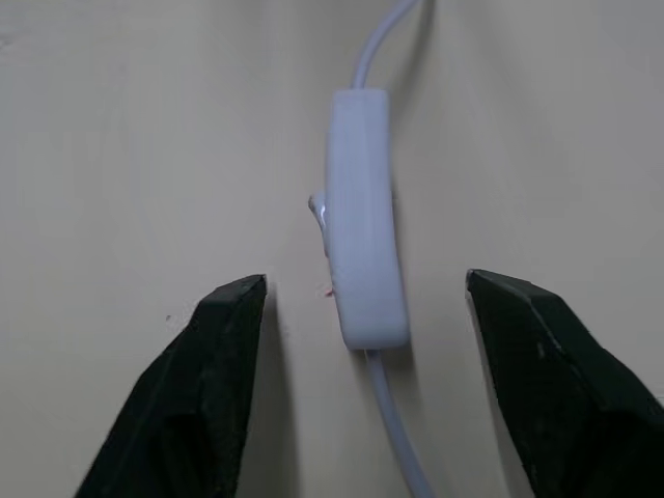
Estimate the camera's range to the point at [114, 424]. Around 6.1 cm
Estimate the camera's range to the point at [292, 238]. Around 11.1 cm
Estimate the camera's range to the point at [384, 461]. Around 9.2 cm
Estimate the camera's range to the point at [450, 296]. Around 10.4 cm
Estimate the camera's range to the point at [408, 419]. Around 9.4 cm
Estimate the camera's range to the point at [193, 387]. Around 6.2 cm
